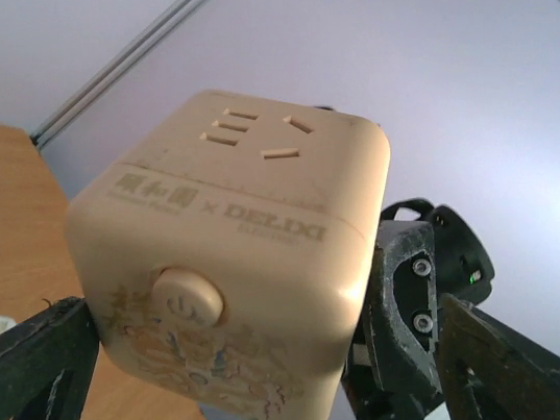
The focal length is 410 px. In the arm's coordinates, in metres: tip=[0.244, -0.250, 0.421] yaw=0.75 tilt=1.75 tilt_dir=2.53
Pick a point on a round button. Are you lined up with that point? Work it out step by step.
Round button: at (186, 296)
Going straight down, the gripper lands at: (196, 375)
Error right in the image ≈ -0.021 m
Error up in the image ≈ -0.020 m, after correcting for the viewing angle (in raw pixels, the point is above the landing spot)
Image right, in the arm's axes = (cos(yaw), sin(yaw)) = (cos(0.75), sin(0.75)) = (0.732, 0.682)
Image up, in the arm's axes = (-sin(yaw), cos(yaw)) = (-0.682, 0.732)
Move = error right × image right + error up × image up = -0.021 × (0.732, 0.682) + (-0.020) × (-0.682, 0.732) = (-0.002, -0.029) m
Goal = tip + move = (0.244, -0.250) + (-0.002, -0.029) = (0.242, -0.279) m
Length of the move = √((-0.002)² + (-0.029)²) = 0.029 m
Lined up (within 0.02 m)? 0.029 ≥ 0.02, so no
